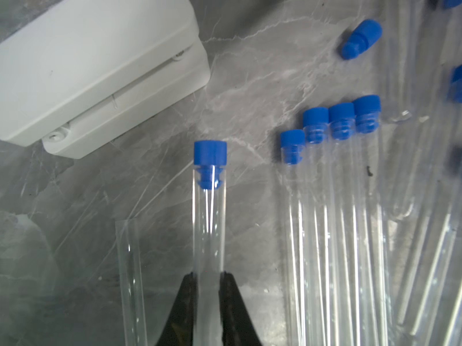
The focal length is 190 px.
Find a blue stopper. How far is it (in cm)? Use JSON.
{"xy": [366, 34], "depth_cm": 12.9}
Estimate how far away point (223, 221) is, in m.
0.142
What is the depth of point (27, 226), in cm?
17.3
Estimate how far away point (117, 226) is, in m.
0.157
